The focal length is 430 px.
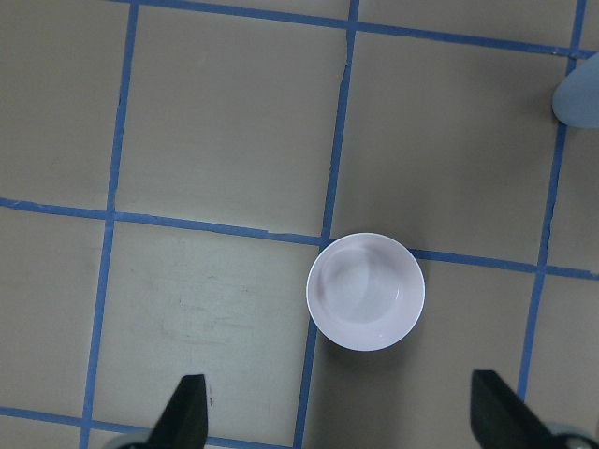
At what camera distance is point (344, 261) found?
478 mm

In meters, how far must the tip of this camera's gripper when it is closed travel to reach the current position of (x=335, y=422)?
0.37

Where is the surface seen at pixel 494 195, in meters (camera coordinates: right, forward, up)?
(0.210, 0.476, 0.031)

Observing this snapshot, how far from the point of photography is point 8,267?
48.6 centimetres

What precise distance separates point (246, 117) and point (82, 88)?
0.606ft

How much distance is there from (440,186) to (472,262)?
3.59 inches

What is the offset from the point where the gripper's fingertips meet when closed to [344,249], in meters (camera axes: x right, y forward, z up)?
(0.033, 0.315, 0.030)

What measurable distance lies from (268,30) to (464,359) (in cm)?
42.4

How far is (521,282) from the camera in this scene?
1.571 feet

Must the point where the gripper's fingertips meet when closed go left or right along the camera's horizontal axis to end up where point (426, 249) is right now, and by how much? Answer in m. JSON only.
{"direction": "right", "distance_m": 0.124}

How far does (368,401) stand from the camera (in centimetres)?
48.6

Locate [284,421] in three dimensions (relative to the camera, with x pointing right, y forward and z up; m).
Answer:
(-0.021, 0.488, -0.223)

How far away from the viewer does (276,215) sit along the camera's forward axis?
1.576 feet

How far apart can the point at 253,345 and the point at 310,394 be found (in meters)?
0.08

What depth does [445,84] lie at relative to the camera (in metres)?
0.47

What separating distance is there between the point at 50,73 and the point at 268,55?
0.797ft

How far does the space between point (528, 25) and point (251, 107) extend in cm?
31.5

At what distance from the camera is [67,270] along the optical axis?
0.48 m

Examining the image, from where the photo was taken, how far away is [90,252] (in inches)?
19.07

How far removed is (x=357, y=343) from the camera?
1.493 feet

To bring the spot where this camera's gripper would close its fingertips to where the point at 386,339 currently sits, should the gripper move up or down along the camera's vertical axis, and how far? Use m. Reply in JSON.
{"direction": "down", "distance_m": 0.063}

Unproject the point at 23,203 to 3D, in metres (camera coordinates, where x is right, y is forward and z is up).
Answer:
(-0.313, 0.483, 0.023)
